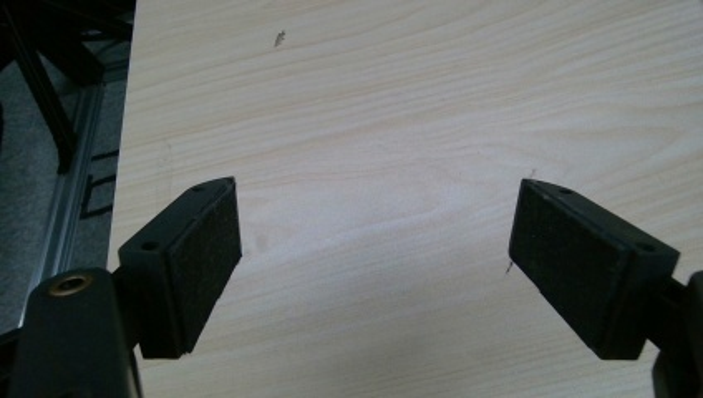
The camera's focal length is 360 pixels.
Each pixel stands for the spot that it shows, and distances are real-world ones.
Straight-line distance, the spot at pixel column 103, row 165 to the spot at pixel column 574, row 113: 1232mm.
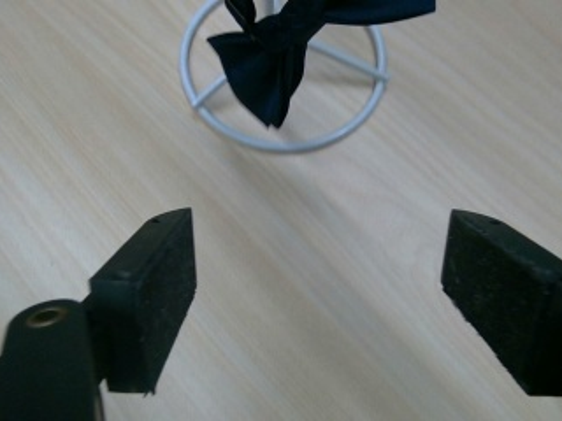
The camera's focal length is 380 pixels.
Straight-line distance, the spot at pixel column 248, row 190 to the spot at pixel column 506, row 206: 156mm.
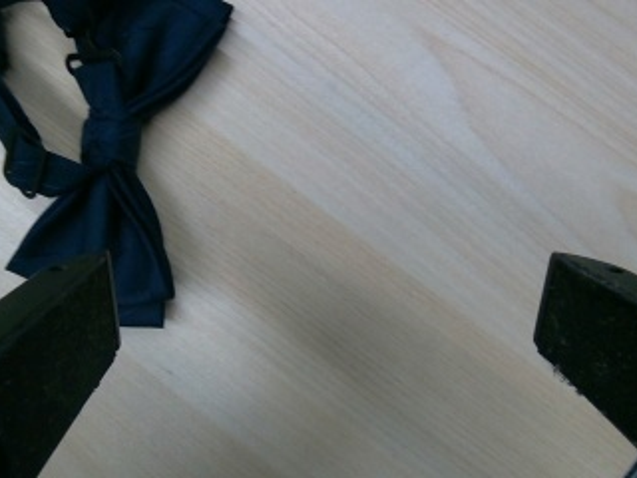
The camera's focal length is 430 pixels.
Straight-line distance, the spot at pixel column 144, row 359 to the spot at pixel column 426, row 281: 100mm.
